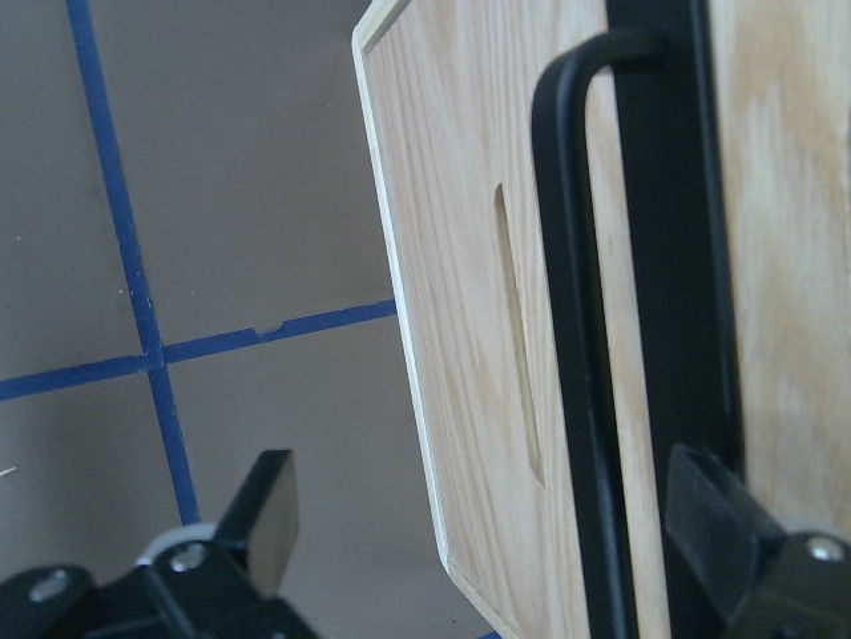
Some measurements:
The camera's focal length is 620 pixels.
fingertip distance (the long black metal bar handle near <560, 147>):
81 millimeters
